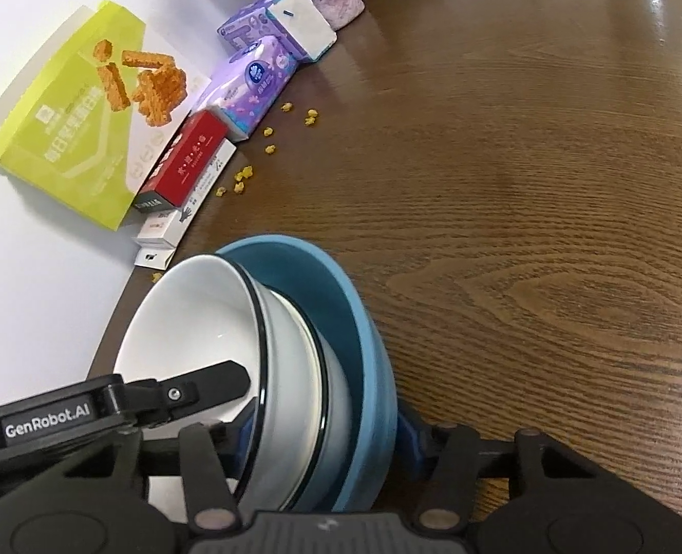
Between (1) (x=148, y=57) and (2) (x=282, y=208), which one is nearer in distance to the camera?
(2) (x=282, y=208)

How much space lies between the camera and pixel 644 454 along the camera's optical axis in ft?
0.34

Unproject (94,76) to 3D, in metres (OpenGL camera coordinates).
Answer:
(-0.239, 0.208, -0.283)

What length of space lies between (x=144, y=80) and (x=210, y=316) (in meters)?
0.32

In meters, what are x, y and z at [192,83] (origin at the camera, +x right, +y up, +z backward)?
(-0.166, 0.226, -0.376)

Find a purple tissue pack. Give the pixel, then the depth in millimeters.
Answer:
(251, 87), 381 millimeters

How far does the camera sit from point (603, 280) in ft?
0.49

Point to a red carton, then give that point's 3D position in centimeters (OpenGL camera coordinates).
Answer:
(187, 159), at (-15.1, 12.0, -34.9)

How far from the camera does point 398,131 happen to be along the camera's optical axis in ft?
0.89

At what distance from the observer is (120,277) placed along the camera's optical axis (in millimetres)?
402

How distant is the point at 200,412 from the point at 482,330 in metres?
0.13

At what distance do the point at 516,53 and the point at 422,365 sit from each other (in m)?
0.27

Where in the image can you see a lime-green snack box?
(71, 141)

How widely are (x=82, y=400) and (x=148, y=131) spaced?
33.4 cm

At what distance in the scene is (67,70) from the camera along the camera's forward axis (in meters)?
0.26

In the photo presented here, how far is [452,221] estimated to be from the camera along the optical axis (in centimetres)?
20.8

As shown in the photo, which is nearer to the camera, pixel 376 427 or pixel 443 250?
pixel 376 427

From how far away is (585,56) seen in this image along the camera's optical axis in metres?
0.22

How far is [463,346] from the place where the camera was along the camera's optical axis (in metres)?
0.17
